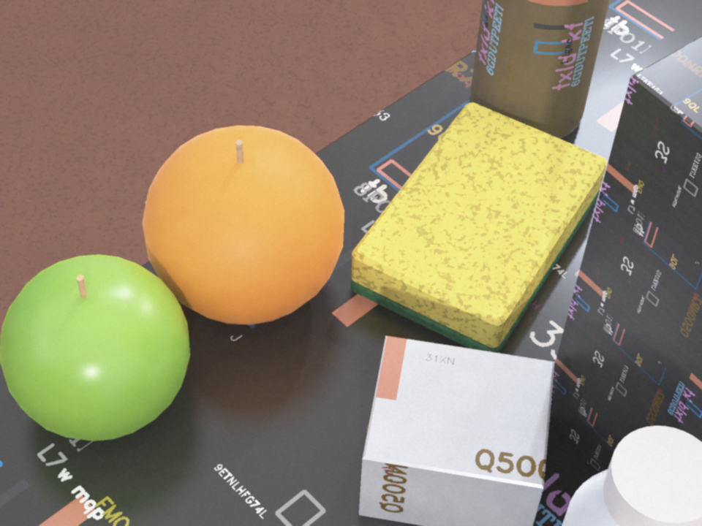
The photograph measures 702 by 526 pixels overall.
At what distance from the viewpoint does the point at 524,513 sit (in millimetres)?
447

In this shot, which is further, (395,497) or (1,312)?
(1,312)

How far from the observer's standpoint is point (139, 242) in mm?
1426

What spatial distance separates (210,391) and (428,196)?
0.121 metres

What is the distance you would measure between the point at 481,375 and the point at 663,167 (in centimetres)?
12.2

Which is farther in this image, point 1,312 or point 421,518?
point 1,312

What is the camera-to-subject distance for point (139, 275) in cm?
46.4

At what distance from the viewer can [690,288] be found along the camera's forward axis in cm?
38.2

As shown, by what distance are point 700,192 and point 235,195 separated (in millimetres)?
179

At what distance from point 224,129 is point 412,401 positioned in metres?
0.130

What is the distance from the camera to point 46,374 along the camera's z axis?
444 mm

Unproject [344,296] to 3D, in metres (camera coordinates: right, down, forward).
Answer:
(-0.003, 0.014, 0.532)

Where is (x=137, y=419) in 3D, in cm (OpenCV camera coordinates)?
(-7.6, 5.6, 46.0)

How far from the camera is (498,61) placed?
1.822ft

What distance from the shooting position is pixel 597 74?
0.619m

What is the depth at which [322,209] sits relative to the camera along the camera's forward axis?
1.590 feet

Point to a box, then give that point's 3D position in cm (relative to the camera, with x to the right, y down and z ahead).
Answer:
[456,436], at (3.6, 6.0, 44.3)
